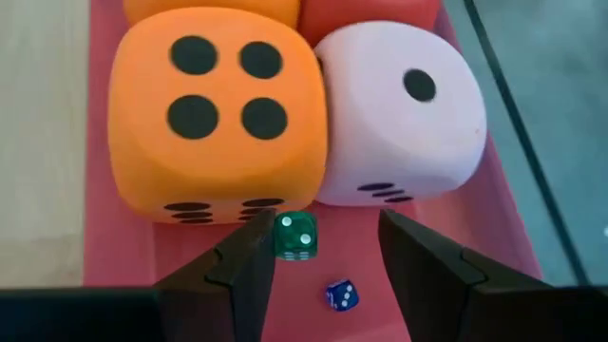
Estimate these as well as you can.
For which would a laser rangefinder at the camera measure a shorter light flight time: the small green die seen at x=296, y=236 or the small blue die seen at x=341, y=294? The small green die
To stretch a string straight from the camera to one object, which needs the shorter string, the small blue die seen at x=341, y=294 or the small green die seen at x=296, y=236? The small green die
